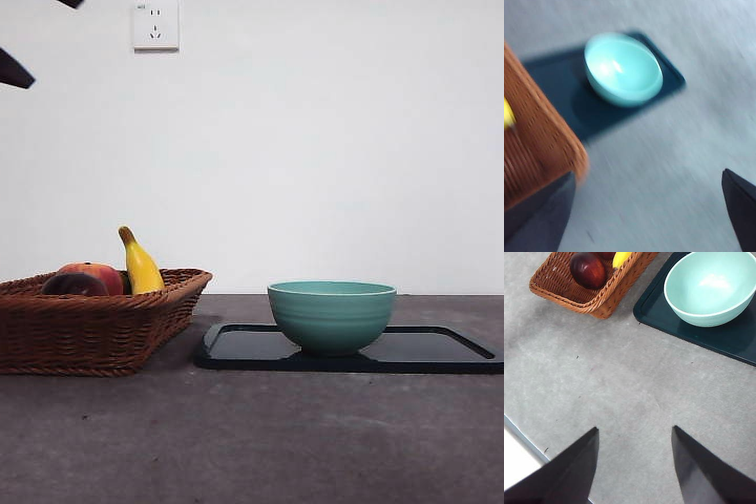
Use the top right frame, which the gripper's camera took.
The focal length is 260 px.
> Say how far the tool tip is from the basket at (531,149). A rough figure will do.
Roughly 24 centimetres
